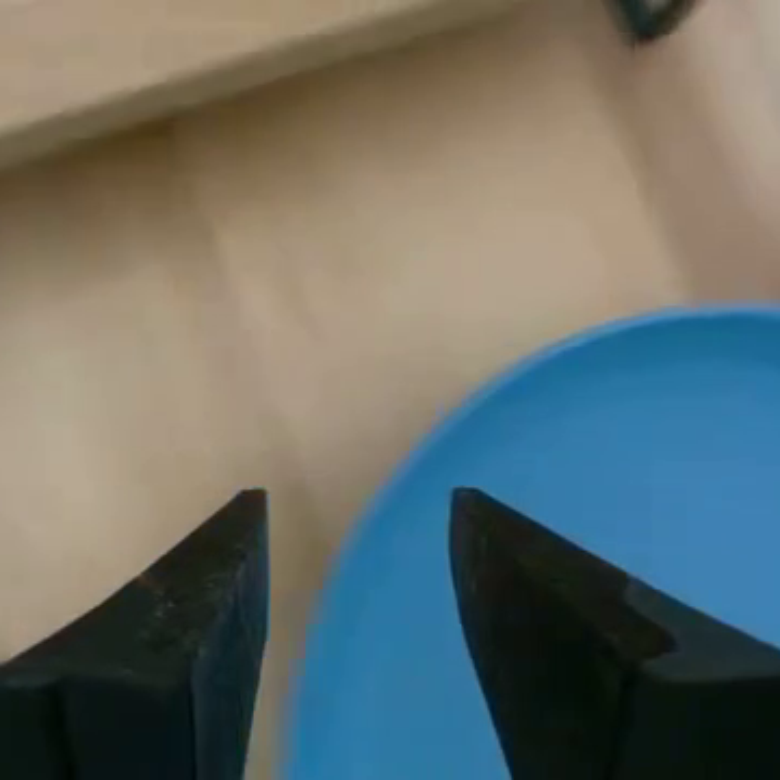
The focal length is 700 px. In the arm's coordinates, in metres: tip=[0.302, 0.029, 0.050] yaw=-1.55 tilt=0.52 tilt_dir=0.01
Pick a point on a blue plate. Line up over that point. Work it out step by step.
Blue plate: at (750, 447)
Spot straight below the gripper: (340, 510)
Gap right in the picture ≈ 0.107 m
Gap up in the picture ≈ 0.018 m
Picture right, in the arm's axes = (cos(yaw), sin(yaw)) = (cos(-1.55), sin(-1.55)) = (0.021, -1.000)
Picture up, in the arm's axes = (-sin(yaw), cos(yaw)) = (1.000, 0.021)
Move = gap right × picture right + gap up × picture up = 0.107 × (0.021, -1.000) + 0.018 × (1.000, 0.021) = (0.020, -0.107) m
New position = tip + move = (0.302, 0.029) + (0.020, -0.107) = (0.322, -0.078) m
Distance to move = √(0.020² + (-0.107)²) = 0.109 m
Lined up already (within 0.02 m)? 0.109 ≥ 0.02, so no
